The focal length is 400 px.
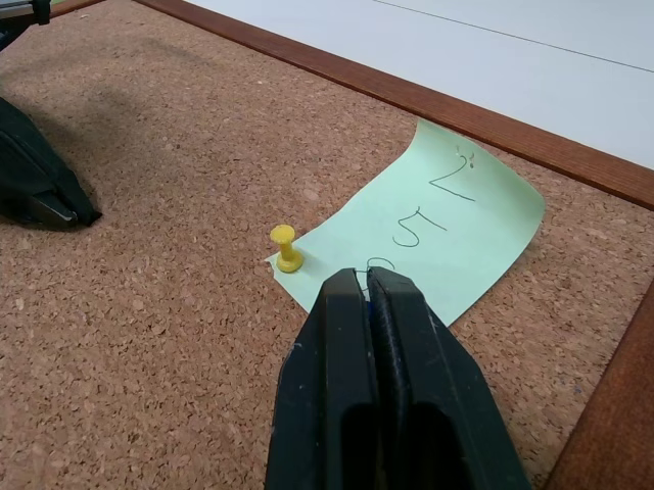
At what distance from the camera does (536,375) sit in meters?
0.093

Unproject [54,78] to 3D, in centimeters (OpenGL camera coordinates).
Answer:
(-14.0, 8.7, -21.0)

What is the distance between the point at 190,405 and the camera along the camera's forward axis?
3.68 inches

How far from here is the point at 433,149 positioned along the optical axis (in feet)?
0.479

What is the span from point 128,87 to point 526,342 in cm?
20.3

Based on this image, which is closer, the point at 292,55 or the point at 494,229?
the point at 494,229

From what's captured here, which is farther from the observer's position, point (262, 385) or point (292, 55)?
point (292, 55)

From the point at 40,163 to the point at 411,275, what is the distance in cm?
12.1

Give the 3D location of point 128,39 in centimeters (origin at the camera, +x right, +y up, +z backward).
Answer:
(-11.4, 12.1, -23.6)

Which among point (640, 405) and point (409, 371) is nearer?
point (409, 371)

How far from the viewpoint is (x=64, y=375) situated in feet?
0.330

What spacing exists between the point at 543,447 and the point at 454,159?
0.091 metres

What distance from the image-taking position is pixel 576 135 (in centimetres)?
16.8

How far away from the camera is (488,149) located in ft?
0.484

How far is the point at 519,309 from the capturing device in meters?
0.104

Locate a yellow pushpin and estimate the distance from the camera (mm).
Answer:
(287, 249), 112 mm

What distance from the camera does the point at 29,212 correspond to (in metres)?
0.129

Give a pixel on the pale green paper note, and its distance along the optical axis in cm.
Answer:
(450, 230), 12.2 cm

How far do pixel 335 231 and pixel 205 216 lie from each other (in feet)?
0.144
